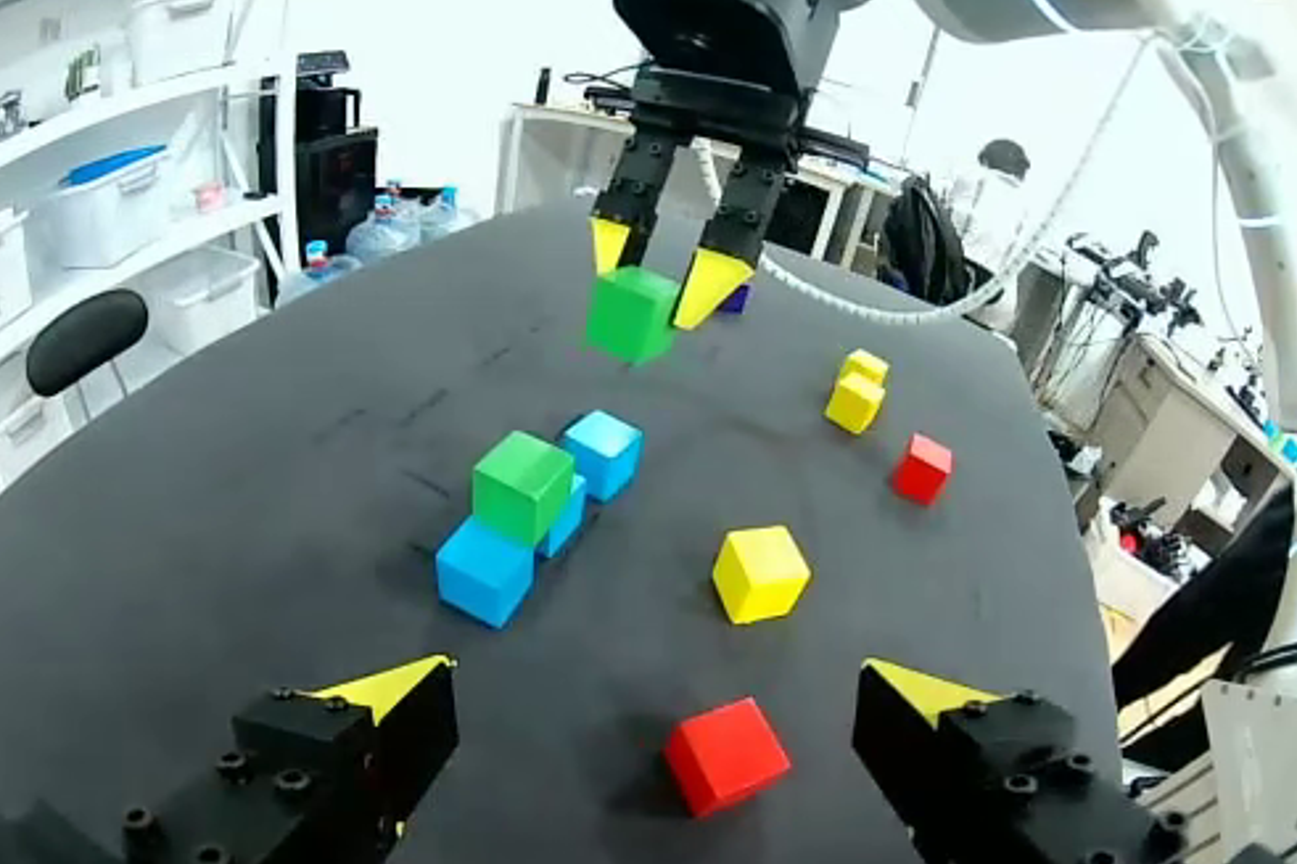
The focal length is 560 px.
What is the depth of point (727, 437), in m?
0.35
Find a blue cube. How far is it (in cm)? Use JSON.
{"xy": [484, 572], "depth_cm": 20.6}
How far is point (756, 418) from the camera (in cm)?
37.9
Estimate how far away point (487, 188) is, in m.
2.58
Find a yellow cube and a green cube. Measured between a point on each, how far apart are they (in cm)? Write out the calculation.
Yellow cube: pixel (762, 572), depth ≈ 23.1 cm
Green cube: pixel (519, 484), depth ≈ 20.6 cm
Offset across the image ≈ 10.4 cm
Depth offset = 23.1 - 20.6 = 2.5 cm
Distance = sqrt(offset across the image^2 + depth offset^2) = sqrt(10.4^2 + 2.5^2) = 10.7 cm
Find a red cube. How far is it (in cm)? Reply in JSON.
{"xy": [725, 754], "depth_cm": 16.5}
